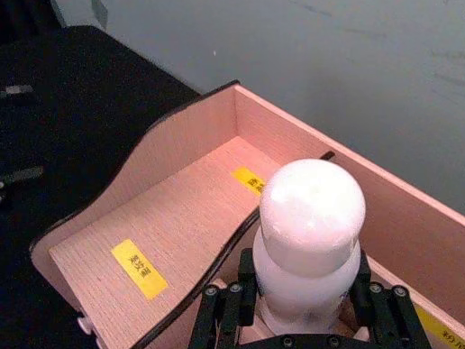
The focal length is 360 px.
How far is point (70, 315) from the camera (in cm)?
28.7
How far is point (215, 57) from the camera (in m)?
0.469
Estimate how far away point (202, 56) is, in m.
0.492
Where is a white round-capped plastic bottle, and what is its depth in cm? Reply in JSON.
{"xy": [305, 249], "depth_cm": 10.8}
